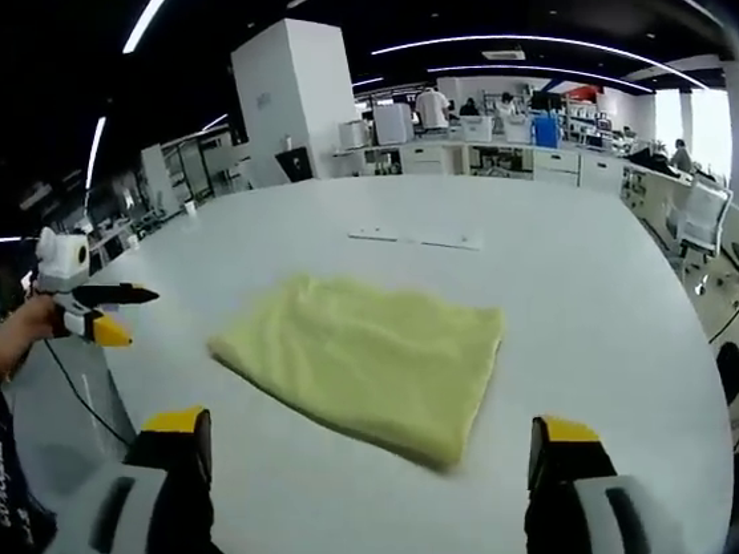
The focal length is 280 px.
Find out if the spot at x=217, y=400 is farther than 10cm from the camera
yes

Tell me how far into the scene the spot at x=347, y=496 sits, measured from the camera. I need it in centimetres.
17.7cm

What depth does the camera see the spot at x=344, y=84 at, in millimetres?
2658mm

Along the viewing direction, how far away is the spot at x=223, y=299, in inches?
19.1in

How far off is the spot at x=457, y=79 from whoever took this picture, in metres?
5.006m

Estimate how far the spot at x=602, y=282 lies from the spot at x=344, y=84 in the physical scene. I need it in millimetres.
3282mm

